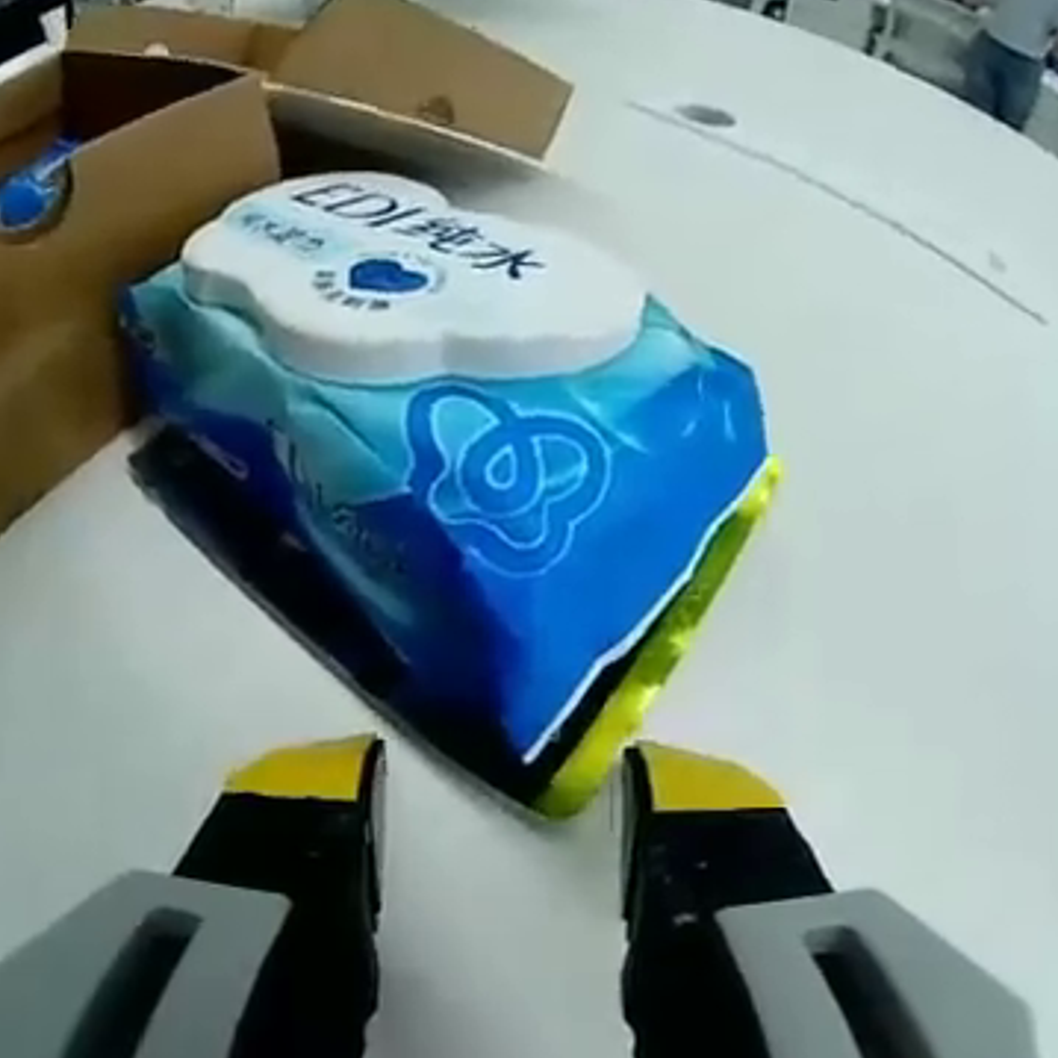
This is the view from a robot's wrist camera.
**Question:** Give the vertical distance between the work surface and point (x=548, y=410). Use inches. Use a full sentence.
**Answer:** Measured up from the work surface, point (x=548, y=410) is at 2.5 in.

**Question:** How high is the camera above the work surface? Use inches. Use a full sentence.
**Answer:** The camera is 5.4 in above the work surface.

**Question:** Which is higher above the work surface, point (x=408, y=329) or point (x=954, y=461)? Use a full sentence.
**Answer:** The one that's higher is point (x=408, y=329).

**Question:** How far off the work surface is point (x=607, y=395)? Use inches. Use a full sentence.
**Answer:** Measured up from the work surface, point (x=607, y=395) is at 2.4 in.

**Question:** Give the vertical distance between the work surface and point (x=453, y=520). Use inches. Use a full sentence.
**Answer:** Measured up from the work surface, point (x=453, y=520) is at 2.3 in.

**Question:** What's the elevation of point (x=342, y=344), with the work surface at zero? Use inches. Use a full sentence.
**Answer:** Relative to the work surface, the height of point (x=342, y=344) is 2.8 in.

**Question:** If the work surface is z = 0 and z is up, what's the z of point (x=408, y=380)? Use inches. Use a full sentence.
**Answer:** Point (x=408, y=380) is 2.6 in above the work surface.

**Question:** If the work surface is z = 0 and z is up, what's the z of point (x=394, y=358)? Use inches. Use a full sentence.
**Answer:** Measured up from the work surface, point (x=394, y=358) is at 2.7 in.

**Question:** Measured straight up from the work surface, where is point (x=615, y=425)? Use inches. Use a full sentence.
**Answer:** Measured up from the work surface, point (x=615, y=425) is at 2.3 in.

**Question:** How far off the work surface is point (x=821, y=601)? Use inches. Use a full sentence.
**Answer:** Relative to the work surface, the height of point (x=821, y=601) is 0.0 in.

